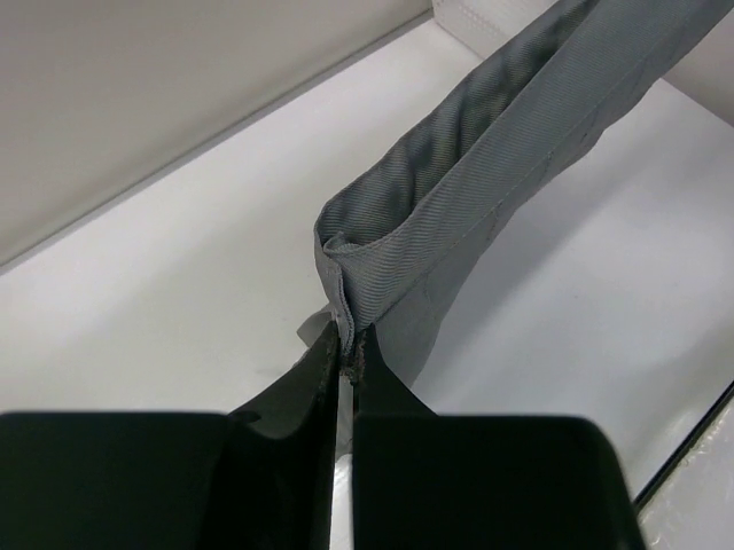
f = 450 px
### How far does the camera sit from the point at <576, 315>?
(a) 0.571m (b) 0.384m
(a) 0.571m

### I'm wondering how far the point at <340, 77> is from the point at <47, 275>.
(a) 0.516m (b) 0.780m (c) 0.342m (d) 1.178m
(a) 0.516m

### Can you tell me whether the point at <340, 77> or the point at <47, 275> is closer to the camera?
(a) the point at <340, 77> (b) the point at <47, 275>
(b) the point at <47, 275>

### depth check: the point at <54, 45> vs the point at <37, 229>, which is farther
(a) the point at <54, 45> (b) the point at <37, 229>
(b) the point at <37, 229>

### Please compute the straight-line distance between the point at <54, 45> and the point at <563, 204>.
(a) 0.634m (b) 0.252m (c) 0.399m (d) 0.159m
(a) 0.634m

